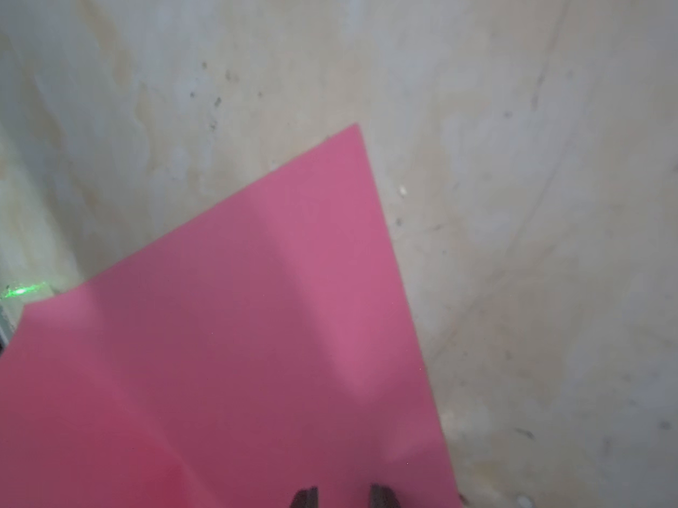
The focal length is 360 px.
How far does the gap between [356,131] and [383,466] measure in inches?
2.91

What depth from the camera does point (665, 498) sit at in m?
0.056

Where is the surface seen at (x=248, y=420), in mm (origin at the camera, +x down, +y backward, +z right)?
(51, -114, -29)

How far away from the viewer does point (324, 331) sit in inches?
3.54

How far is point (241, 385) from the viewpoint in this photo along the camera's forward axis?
0.371 ft

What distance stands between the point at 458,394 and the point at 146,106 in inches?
4.37

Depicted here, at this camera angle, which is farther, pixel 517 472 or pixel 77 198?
pixel 77 198

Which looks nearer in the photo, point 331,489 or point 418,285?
point 418,285

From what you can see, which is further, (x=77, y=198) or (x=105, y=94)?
(x=77, y=198)

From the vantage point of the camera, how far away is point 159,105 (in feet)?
0.352

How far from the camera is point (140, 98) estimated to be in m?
0.111

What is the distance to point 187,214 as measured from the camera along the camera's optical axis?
0.361ft

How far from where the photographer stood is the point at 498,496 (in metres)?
0.071

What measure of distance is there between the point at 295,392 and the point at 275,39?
0.267 ft

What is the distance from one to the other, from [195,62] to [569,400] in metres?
0.109

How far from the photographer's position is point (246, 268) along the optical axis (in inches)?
3.99

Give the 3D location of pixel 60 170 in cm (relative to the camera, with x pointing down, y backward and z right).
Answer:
(-3.0, -14.7, -10.9)

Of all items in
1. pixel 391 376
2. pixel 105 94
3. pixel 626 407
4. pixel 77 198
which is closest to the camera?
pixel 626 407

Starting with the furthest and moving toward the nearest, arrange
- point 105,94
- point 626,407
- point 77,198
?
point 77,198
point 105,94
point 626,407

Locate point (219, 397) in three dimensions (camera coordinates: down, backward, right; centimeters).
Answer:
(4.6, -12.0, -4.0)

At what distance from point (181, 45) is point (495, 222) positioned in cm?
8.7

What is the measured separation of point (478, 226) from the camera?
0.066 meters

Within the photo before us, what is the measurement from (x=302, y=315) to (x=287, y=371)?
19mm
